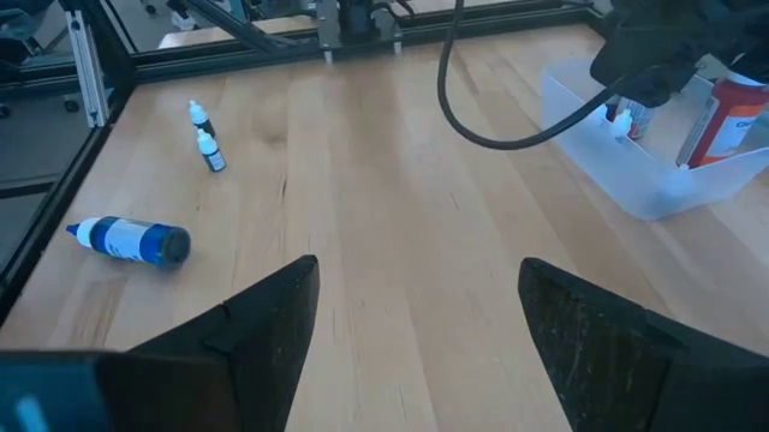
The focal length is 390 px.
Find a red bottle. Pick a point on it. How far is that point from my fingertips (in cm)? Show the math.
Where the fingertips would meet: pixel (421, 279), depth: about 10.9 cm
Red bottle: pixel (738, 101), depth: about 27.1 cm
Ahead = object depth - fingertip depth = 27.1 - 10.9 = 16.2 cm
Right of the fingertips: about 23.8 cm
Down from the fingertips: about -9.7 cm
Straight-line distance = sqrt(ahead^2 + right^2 + down^2) = sqrt(16.2^2 + 23.8^2 + (-9.7)^2) = 30.4 cm
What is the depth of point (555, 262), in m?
0.321
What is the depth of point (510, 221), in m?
0.355
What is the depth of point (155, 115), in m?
0.526
